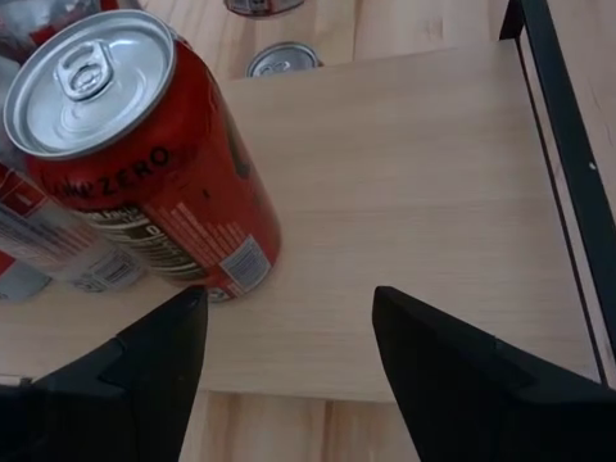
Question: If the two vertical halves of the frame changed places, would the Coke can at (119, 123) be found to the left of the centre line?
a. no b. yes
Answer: a.

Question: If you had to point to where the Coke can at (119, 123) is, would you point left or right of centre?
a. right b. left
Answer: b.

